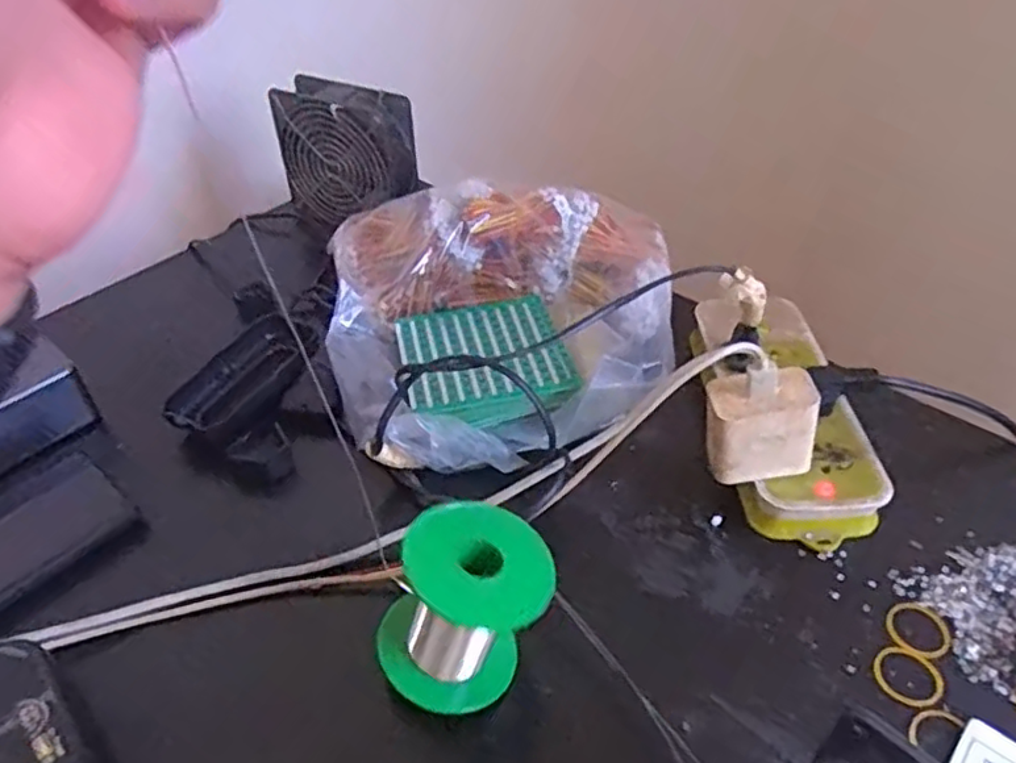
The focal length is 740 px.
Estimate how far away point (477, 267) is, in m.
0.47
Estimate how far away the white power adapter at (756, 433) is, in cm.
41.2
